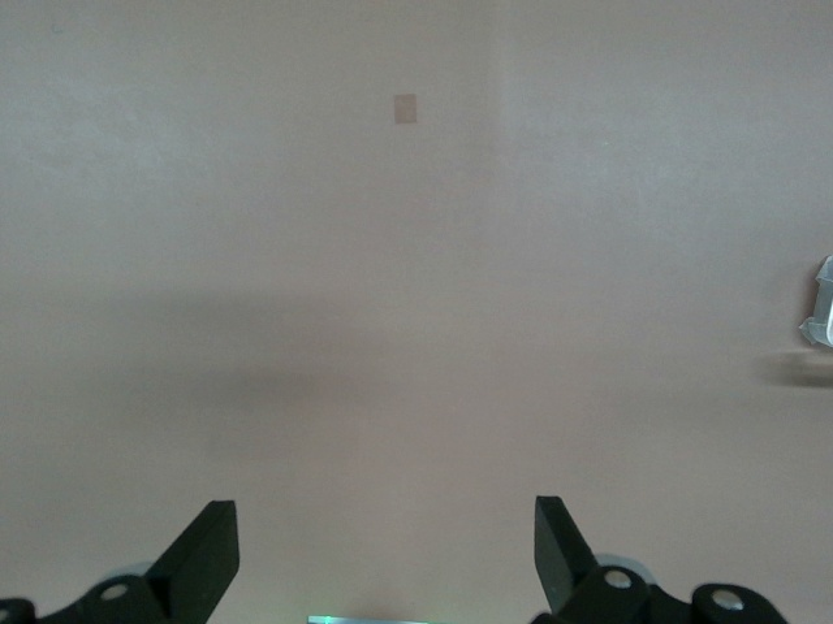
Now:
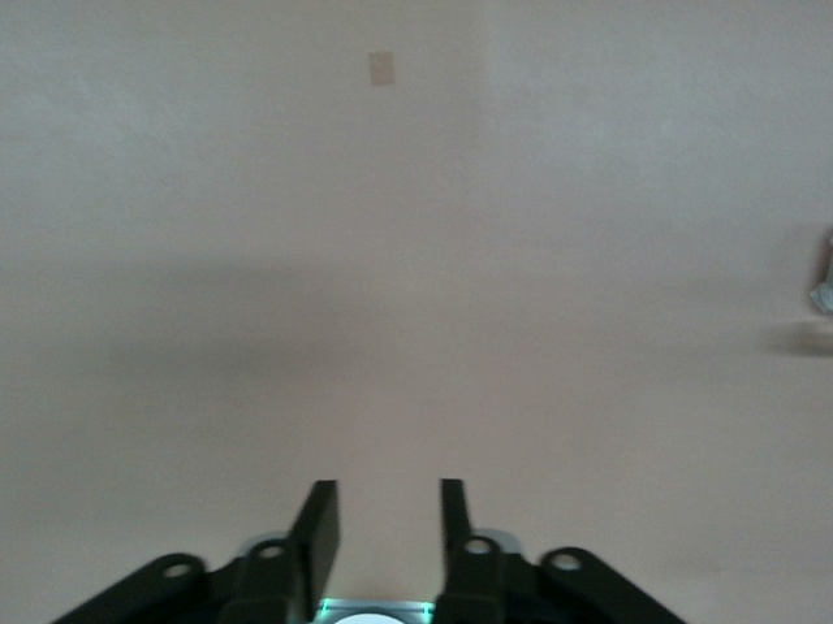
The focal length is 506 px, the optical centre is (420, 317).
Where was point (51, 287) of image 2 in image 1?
[84, 300]
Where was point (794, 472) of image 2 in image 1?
[788, 500]
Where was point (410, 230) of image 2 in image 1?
[426, 257]
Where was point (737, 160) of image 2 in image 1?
[729, 201]
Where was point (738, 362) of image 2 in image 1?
[733, 390]
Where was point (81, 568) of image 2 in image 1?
[88, 579]
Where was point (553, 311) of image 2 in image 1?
[558, 336]
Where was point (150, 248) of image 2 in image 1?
[180, 266]
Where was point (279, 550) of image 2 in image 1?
on the gripper
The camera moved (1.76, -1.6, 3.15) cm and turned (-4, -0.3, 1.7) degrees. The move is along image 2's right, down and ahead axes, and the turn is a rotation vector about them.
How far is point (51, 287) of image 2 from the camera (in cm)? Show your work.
Match in image 1: (84, 300)
Lens distortion: small
Without the rotation = (84, 300) rotated by (4, 0.3, -1.7) degrees = (86, 275)
Parallax in x = 86 − 51 = 35 px
Pixels from centre = 86 − 420 = -334 px
Depth = (focal length × move right − pixels from centre × move ahead) ÷ parallax = (506 × 1.76 − (-334) × 3.15) ÷ 35 = (890.56 − (-1052.1)) ÷ 35 = 1942.66 ÷ 35 = 55.5 cm
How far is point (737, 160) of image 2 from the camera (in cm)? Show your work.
Match in image 1: (729, 201)
Lens distortion: small
Without the rotation = (729, 201) rotated by (4, 0.3, -1.7) degrees = (735, 153)
Parallax in y = 153 − 160 = -7 px, too small to triangulate
Estimated depth ≈ 50.8 cm
